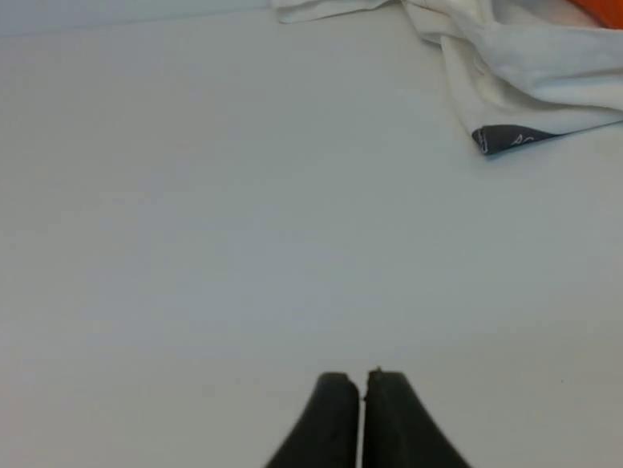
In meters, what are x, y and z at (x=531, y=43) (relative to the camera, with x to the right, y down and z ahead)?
(0.108, -0.093, 0.352)

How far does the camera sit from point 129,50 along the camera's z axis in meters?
0.502

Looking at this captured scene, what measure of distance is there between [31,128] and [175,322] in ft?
0.621

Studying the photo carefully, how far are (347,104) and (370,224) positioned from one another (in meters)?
0.110

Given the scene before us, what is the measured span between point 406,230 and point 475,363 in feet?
0.270

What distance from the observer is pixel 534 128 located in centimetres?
38.1

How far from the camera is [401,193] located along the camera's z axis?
1.197 ft

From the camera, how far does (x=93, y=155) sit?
0.409m

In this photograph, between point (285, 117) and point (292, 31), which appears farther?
point (292, 31)

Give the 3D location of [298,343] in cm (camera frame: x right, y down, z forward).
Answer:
(-0.5, 4.5, 29.7)

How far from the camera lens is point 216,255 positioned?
34.0cm

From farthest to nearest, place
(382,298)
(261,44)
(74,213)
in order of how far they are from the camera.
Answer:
(261,44) > (74,213) > (382,298)

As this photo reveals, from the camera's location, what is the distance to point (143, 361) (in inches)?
11.66

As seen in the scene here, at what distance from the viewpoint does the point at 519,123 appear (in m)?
0.381

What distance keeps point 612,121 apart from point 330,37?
201 mm

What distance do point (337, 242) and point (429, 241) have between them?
0.142 ft

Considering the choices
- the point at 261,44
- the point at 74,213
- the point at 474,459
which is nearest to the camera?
the point at 474,459

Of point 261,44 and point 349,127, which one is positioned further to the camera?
point 261,44

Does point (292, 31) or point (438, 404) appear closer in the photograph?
point (438, 404)

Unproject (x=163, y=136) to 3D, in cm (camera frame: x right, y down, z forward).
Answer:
(-8.4, -5.6, 41.9)

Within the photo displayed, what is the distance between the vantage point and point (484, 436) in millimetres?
259

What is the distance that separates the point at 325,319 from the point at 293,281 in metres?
0.027

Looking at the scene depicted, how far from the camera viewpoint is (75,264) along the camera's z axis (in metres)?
0.342
